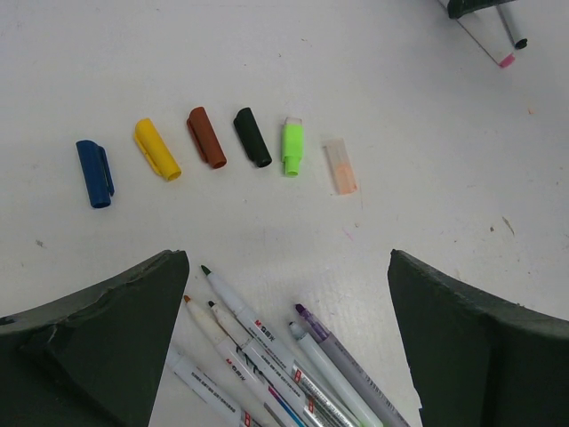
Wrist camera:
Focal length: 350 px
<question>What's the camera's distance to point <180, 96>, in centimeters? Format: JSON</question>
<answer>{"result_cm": 24.2}</answer>
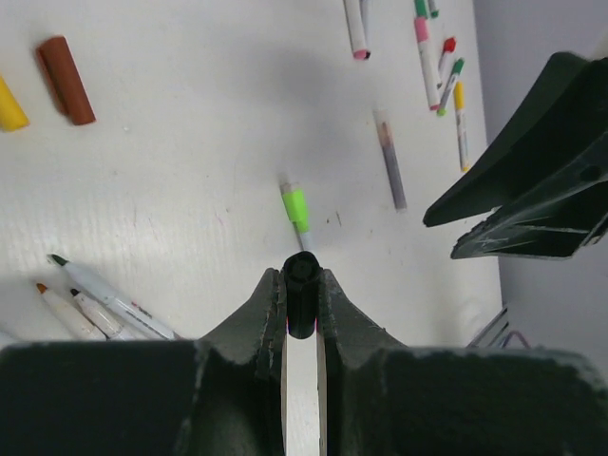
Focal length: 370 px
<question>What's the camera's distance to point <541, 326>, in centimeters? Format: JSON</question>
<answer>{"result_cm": 72.6}</answer>
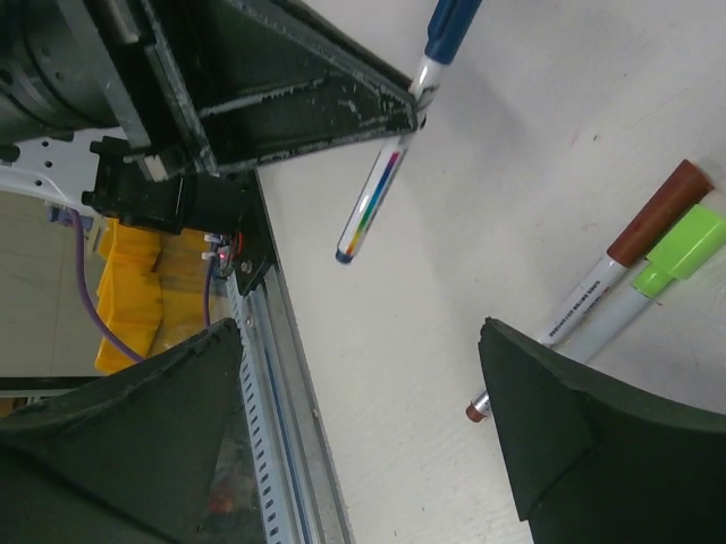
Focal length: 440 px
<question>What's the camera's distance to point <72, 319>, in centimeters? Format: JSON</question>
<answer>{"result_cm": 248.1}</answer>
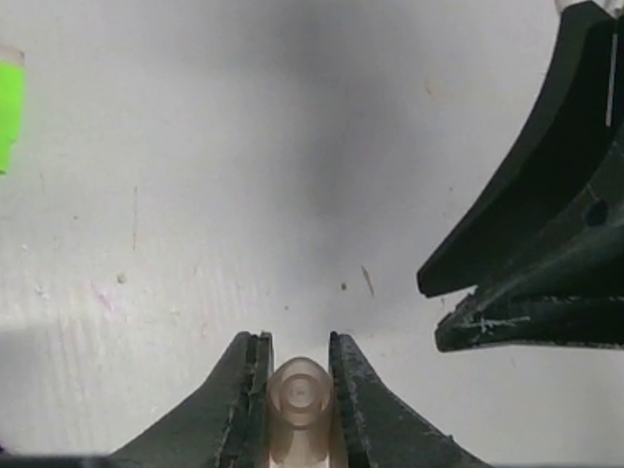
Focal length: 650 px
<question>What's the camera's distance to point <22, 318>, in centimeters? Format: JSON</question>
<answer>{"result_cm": 21.1}</answer>
